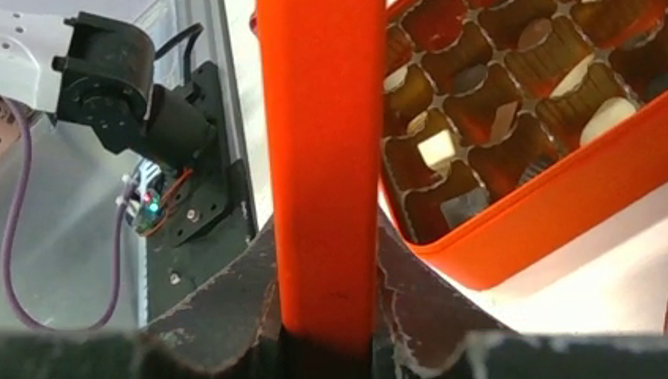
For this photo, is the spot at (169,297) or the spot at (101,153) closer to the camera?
I'd say the spot at (169,297).

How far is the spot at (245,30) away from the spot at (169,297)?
They're about 27.9 cm apart.

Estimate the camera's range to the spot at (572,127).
Roughly 35.7 cm from the viewpoint.

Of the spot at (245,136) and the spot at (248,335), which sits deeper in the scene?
The spot at (245,136) is more distant.

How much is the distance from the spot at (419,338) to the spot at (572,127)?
Roughly 30.8 cm in a straight line.

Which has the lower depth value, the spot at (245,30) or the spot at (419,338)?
The nearer one is the spot at (419,338).

